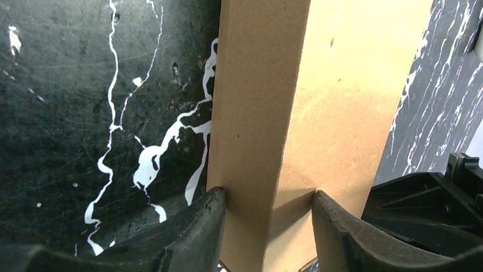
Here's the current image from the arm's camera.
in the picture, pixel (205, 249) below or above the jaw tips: below
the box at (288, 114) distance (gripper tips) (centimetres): 6
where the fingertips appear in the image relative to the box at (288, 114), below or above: below
